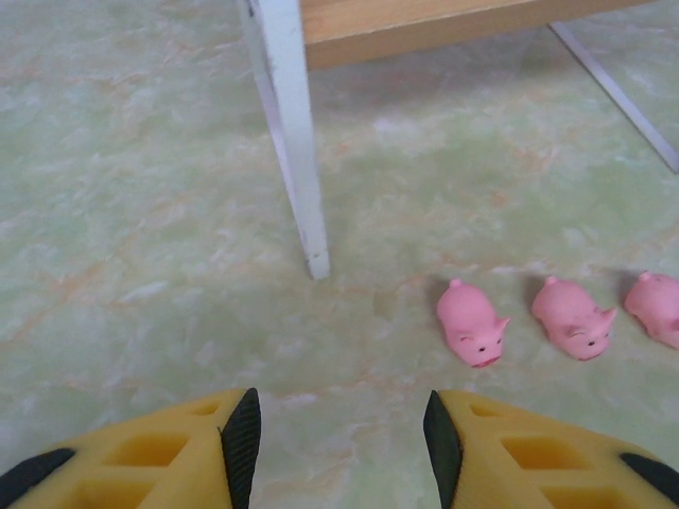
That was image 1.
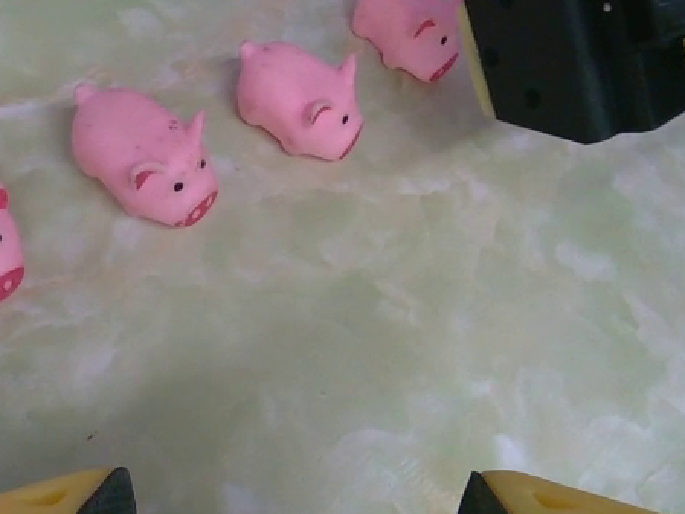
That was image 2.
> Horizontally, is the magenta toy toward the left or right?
left
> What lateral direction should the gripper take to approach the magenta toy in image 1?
right
